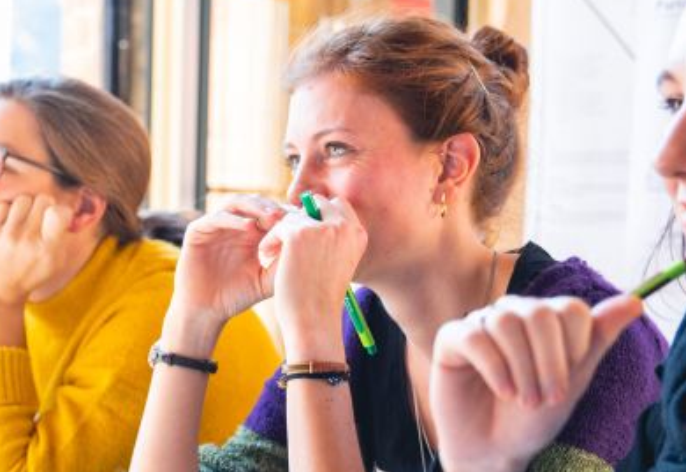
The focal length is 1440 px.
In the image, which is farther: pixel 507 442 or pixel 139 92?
pixel 139 92

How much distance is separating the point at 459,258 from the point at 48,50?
1.73 metres

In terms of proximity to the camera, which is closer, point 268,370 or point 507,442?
point 507,442

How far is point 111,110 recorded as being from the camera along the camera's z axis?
2.21 metres

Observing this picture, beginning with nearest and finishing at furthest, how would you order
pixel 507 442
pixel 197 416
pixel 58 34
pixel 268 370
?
pixel 507 442 → pixel 197 416 → pixel 268 370 → pixel 58 34

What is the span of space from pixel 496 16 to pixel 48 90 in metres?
1.13

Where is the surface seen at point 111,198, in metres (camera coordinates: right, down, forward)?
(-0.35, -0.06, 2.15)

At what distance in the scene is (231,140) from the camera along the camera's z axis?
10.8 ft

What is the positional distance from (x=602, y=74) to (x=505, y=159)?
549 mm

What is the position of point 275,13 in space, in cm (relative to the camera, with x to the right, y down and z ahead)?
(-16, -51, 330)

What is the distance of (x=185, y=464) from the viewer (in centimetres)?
159

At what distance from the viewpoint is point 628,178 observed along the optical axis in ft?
7.44

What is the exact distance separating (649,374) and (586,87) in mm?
939

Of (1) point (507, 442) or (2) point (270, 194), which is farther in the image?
(2) point (270, 194)

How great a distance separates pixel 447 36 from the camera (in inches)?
69.6

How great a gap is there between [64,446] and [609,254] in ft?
3.12

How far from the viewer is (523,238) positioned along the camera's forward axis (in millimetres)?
2607

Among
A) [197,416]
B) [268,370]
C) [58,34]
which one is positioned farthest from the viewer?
[58,34]

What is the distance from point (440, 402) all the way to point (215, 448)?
0.65 m

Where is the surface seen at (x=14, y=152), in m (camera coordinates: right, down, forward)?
(-0.49, -0.12, 2.12)

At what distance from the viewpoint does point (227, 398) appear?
6.24ft

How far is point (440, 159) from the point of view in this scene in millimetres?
1736

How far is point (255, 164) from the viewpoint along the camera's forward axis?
3.31m
